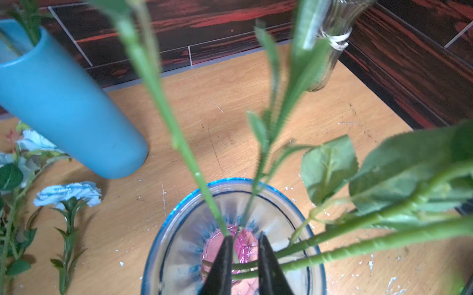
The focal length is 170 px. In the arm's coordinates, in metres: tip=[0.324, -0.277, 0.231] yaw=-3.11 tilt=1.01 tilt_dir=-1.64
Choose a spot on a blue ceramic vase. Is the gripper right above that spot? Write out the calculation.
Blue ceramic vase: pixel (64, 107)
Going straight down, the gripper lands at: (223, 249)
Offset right in the picture ≈ -0.188 m
Offset up in the picture ≈ 0.127 m
Picture right, in the arm's axes = (cos(yaw), sin(yaw)) = (cos(-3.11), sin(-3.11)) = (-1.000, -0.032)
Picture up, in the arm's axes = (-sin(yaw), cos(yaw)) = (0.032, -1.000)
Move = offset right * picture right + offset up * picture up = -0.188 * (-1.000, -0.032) + 0.127 * (0.032, -1.000) = (0.192, -0.121) m
New position = tip + move = (0.324, -0.277) + (0.192, -0.121) = (0.516, -0.398) m
Distance to move = sqrt(0.192^2 + (-0.121)^2) = 0.227 m
Lined up (within 0.02 m)? 0.227 >= 0.02, so no
